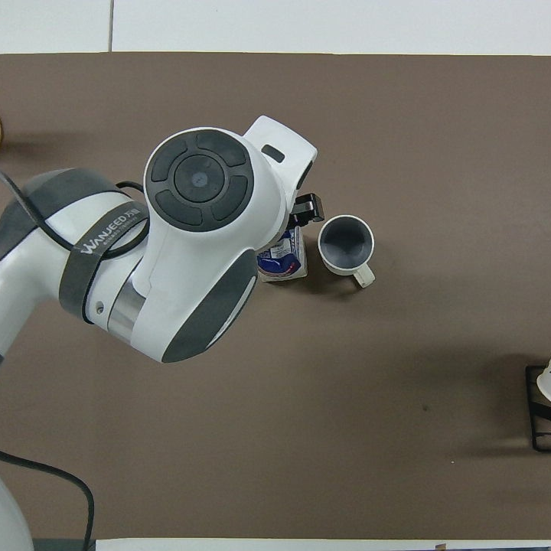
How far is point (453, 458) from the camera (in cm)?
82.1
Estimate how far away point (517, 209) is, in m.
0.873
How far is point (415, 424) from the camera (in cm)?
83.4
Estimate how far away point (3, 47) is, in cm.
91.4
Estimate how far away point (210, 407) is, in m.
0.839
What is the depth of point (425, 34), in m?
0.909
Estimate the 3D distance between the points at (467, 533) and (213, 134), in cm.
74.0
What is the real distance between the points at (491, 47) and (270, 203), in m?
0.705
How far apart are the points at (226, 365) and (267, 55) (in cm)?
52.5
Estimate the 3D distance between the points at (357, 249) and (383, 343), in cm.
15.8
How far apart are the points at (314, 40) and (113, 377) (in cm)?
65.7
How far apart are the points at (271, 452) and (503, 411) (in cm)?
37.5
